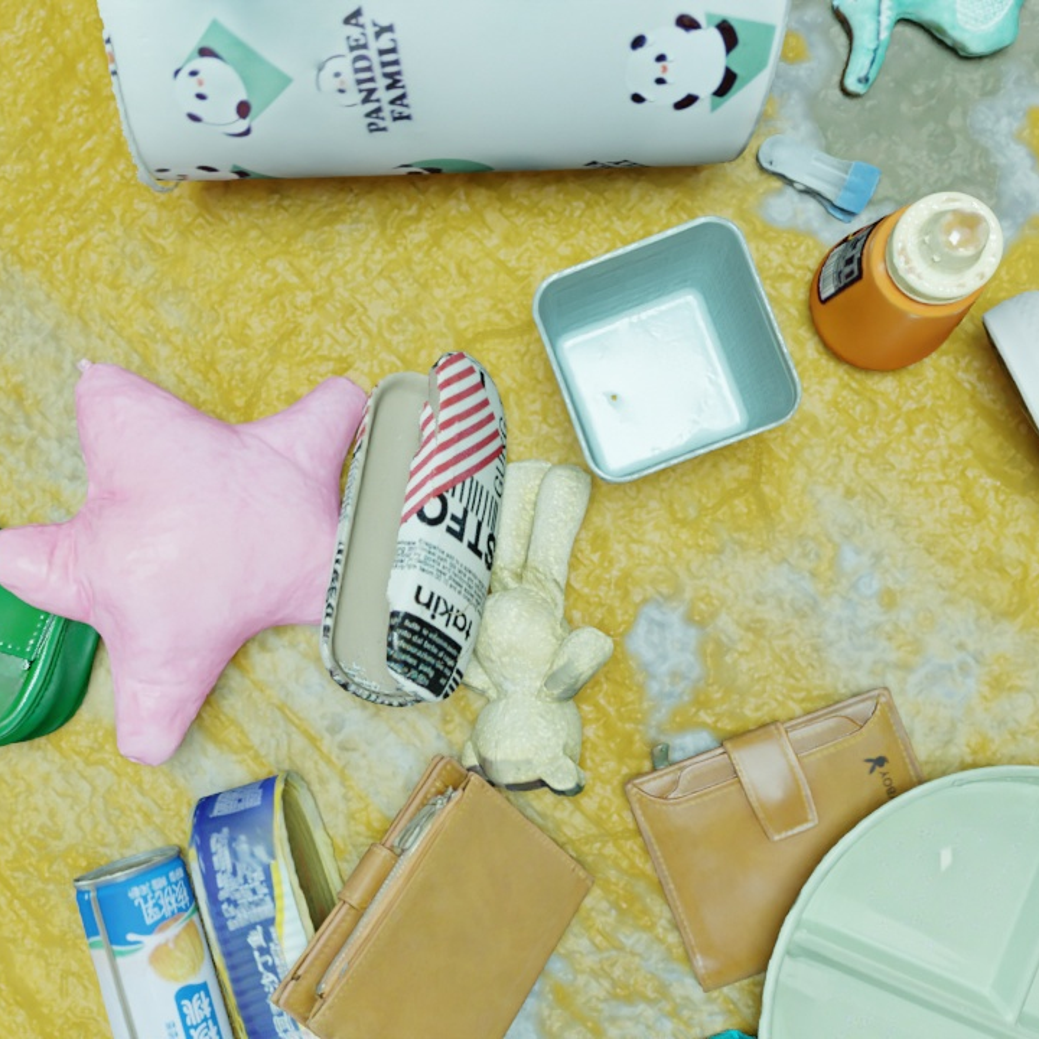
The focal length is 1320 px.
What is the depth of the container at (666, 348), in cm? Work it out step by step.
Edge pixels: (559, 386), (770, 306)
Real span ≈ 9.9 cm
Apparent span = √((770 − 559)² + (386 − 306)²) = 226 px
Distance = focal length × real span ÷ apparent span = 1320 × 9.9 ÷ 226 = 57.8 cm
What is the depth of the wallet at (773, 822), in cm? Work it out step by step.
Edge pixels: (659, 880), (922, 779)
Real span ≈ 13.1 cm
Apparent span = √((922 − 659)² + (880 − 779)²) = 282 px
Distance = focal length × real span ÷ apparent span = 1320 × 13.1 ÷ 282 = 61.3 cm
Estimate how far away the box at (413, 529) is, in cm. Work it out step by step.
Edge pixels: (444, 354), (390, 706)
Real span ≈ 16.3 cm
Apparent span = √((444 − 390)² + (706 − 354)²) = 356 px
Distance = focal length × real span ÷ apparent span = 1320 × 16.3 ÷ 356 = 60.4 cm
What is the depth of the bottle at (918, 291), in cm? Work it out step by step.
Edge pixels: (814, 326), (1002, 232)
Real span ≈ 8.8 cm
Apparent span = √((1002 − 814)² + (326 − 232)²) = 210 px
Distance = focal length × real span ÷ apparent span = 1320 × 8.8 ÷ 210 = 55.3 cm
